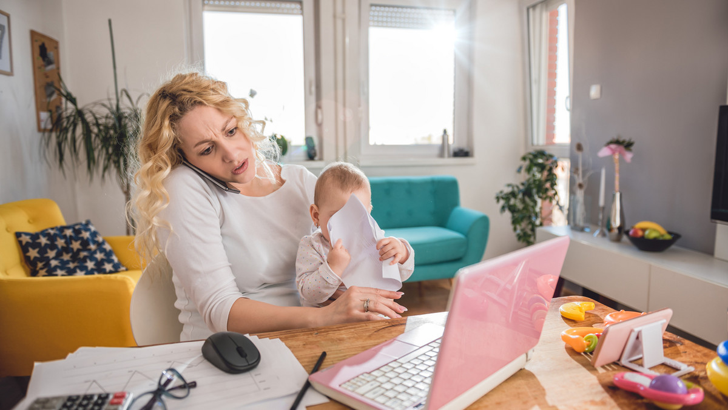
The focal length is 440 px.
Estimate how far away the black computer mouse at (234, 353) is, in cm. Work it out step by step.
Endpoints: (201, 352), (260, 352)
True size ≈ 9.0 cm
Size in the image = 260 - 201 = 59 px
Depth = focal length × true size / size in the image = 440 × 9.0 / 59 = 67.1 cm
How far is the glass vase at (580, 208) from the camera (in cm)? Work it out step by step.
Endpoints: (576, 191), (583, 231)
True size ≈ 27.4 cm
Size in the image = √((583 - 576)² + (231 - 191)²) = 41 px
Depth = focal length × true size / size in the image = 440 × 27.4 / 41 = 294.0 cm
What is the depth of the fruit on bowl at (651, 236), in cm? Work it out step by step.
Endpoints: (630, 228), (669, 246)
True size ≈ 22.2 cm
Size in the image = √((669 - 630)² + (246 - 228)²) = 43 px
Depth = focal length × true size / size in the image = 440 × 22.2 / 43 = 227.2 cm
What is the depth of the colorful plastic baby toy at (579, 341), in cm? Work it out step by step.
Endpoints: (561, 333), (601, 333)
True size ≈ 6.8 cm
Size in the image = 601 - 561 = 40 px
Depth = focal length × true size / size in the image = 440 × 6.8 / 40 = 74.8 cm
